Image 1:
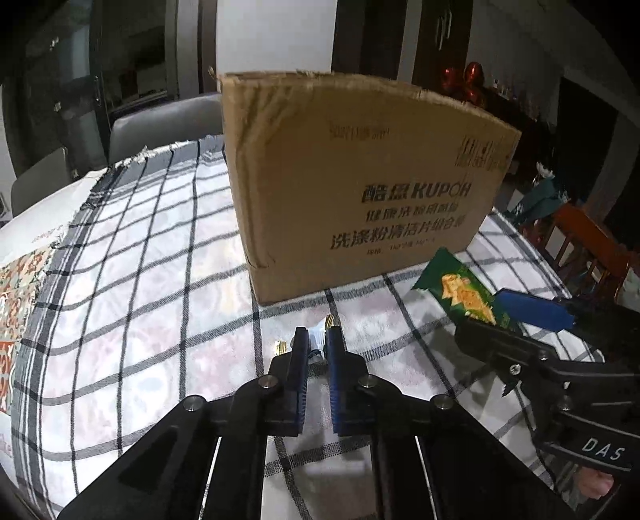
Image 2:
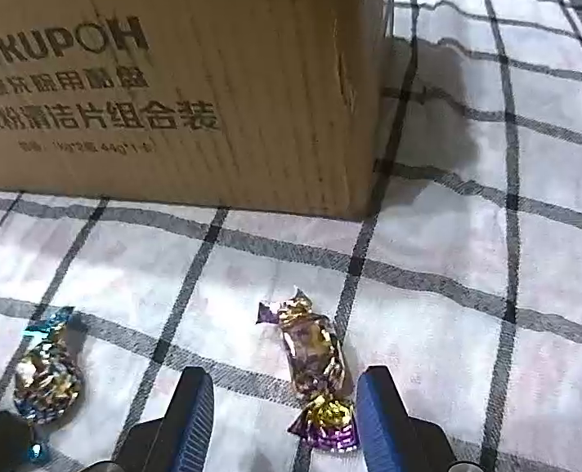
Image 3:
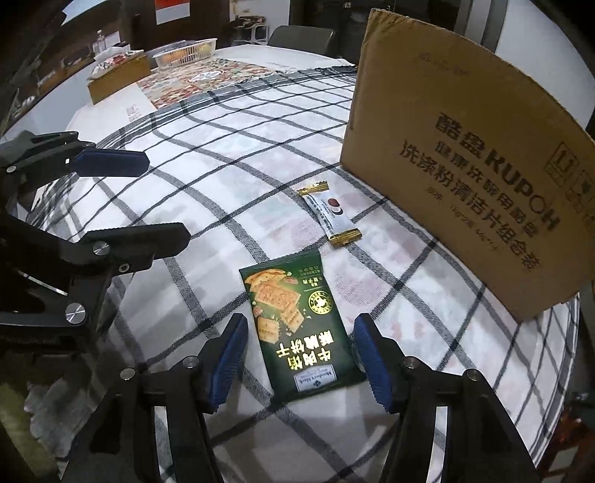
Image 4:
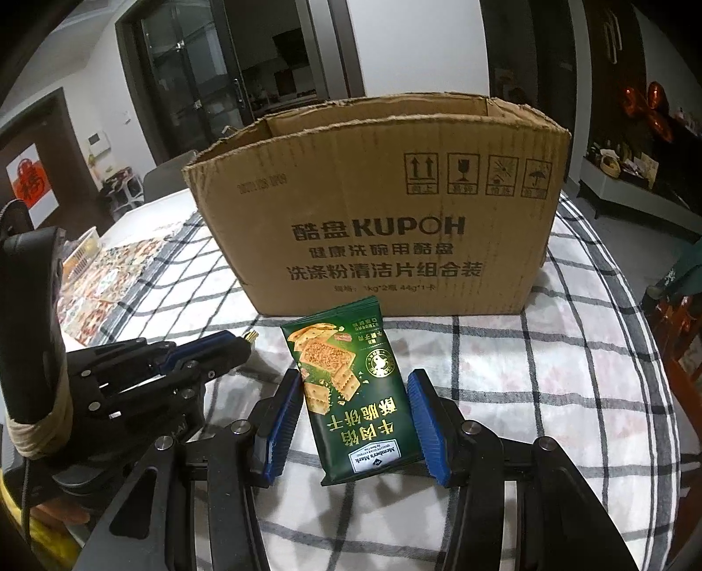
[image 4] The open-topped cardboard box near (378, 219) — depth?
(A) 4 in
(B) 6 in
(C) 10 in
B

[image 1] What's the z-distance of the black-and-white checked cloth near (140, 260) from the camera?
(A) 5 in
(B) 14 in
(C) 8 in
C

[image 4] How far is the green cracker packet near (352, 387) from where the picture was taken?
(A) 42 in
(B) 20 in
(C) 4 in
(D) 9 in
C

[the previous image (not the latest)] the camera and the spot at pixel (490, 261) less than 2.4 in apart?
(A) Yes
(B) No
B

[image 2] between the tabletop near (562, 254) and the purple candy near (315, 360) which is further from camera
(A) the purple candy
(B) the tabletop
B

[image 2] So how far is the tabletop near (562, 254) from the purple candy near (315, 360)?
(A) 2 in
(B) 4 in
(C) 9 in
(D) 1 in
B

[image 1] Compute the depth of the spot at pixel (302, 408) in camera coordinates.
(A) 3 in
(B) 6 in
A

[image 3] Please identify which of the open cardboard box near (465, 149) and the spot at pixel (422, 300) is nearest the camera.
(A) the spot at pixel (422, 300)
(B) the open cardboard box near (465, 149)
B

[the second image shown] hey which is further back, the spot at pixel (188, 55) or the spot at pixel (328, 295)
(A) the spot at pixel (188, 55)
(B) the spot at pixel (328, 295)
B

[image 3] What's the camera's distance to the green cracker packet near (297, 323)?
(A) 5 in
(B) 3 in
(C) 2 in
A

